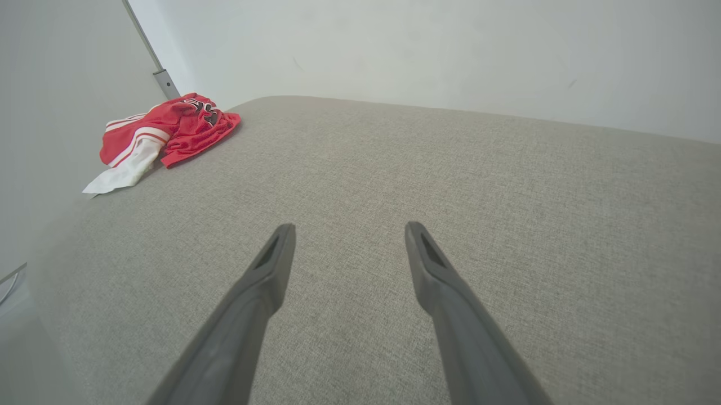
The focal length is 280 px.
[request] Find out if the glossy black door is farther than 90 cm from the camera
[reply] glossy black door not found
[request] Tell me the distance between the camera and the point at 104,312. A rough figure will do.
[reply] about 23 cm
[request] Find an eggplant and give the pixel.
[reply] no eggplant visible
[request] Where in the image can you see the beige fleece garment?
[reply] not in view
[request] What's the depth to the point at 201,275? A rough figure will do.
[reply] about 23 cm
[request] Which is the closer of the two, the point at 443,14 or the garment?
[reply] the garment
